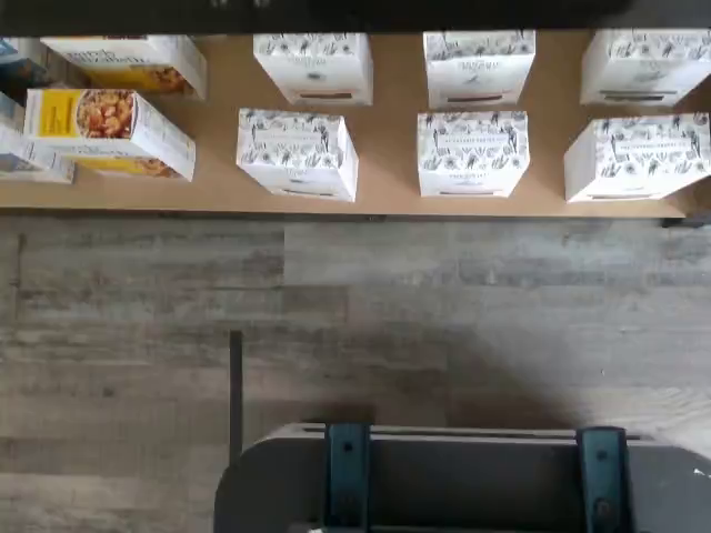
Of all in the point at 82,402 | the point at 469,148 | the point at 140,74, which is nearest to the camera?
the point at 469,148

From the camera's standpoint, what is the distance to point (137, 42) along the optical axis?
31.20 inches

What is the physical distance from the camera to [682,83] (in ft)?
2.743

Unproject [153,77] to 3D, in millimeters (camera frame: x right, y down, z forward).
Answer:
(-281, -268, 897)

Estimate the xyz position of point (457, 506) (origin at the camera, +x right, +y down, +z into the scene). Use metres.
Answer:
(0.087, 0.216, 0.636)

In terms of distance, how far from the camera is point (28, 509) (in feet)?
3.453

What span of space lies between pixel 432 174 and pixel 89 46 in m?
0.437

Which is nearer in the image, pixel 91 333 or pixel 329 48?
pixel 329 48

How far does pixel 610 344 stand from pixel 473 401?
0.694 feet

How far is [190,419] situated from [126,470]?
128 mm

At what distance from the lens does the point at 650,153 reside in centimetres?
75.8

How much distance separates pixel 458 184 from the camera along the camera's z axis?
0.843m

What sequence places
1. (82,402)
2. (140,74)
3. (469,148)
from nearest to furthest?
(469,148), (140,74), (82,402)

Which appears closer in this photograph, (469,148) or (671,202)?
(469,148)

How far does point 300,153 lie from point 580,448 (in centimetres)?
42.9

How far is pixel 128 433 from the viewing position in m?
1.039

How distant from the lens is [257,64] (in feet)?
3.184

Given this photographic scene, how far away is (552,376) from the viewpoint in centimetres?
97.4

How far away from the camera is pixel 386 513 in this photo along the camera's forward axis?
64.2 cm

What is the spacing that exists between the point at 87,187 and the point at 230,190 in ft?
0.706

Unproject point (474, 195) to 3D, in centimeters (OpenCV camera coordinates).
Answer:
(14.9, -11.2, 90.7)

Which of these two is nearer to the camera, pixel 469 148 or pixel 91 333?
pixel 469 148

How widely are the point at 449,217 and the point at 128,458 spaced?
61.4 centimetres
